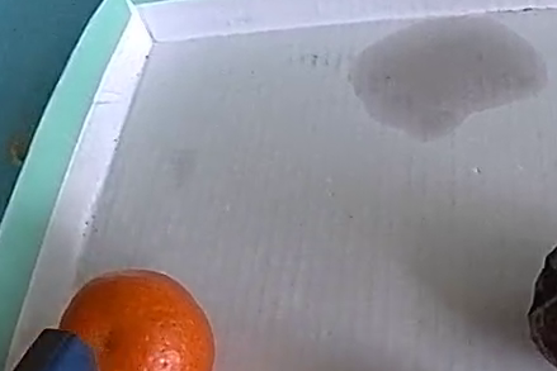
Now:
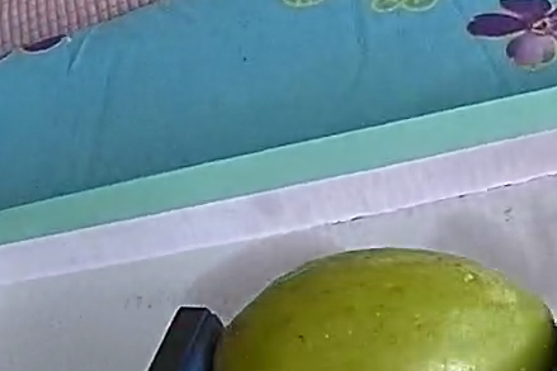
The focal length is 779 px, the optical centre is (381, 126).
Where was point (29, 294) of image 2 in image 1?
[196, 50]
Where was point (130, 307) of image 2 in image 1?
[304, 64]
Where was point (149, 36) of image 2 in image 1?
out of view
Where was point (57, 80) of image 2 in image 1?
out of view
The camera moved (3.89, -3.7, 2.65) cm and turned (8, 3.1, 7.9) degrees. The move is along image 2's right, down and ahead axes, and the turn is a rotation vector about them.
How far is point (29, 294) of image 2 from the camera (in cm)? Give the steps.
Same point in image 1: (196, 50)
Lens distortion: too large to triangulate
Estimated depth: about 24.3 cm
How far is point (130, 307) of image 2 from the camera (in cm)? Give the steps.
Same point in image 1: (304, 64)
Lens distortion: too large to triangulate
Estimated depth: about 23.1 cm
